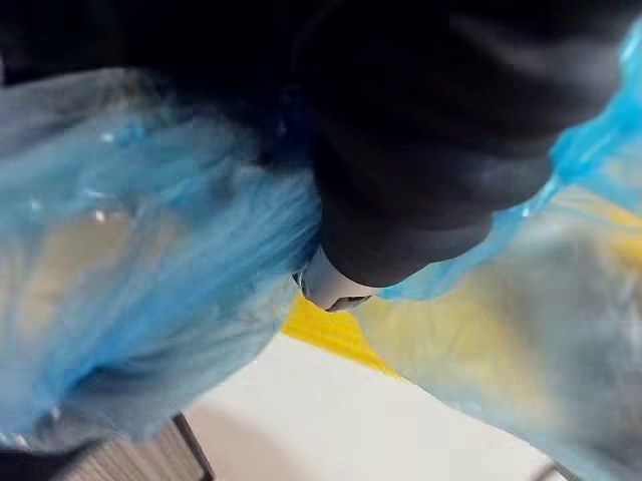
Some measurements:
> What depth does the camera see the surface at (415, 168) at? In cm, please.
around 6.8 cm
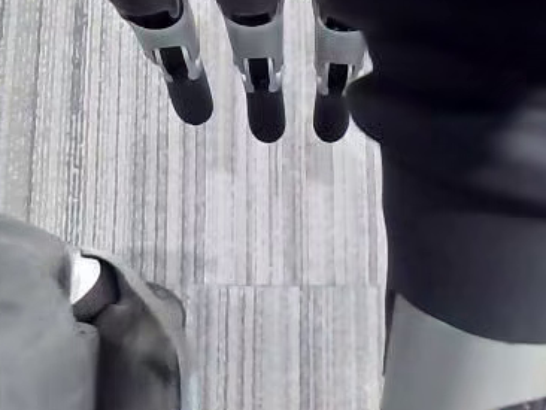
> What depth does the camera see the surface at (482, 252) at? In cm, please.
around 6.0 cm
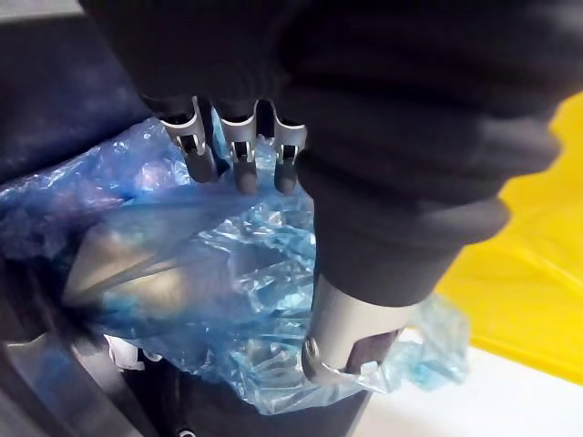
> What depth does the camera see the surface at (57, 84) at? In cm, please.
around 17.4 cm
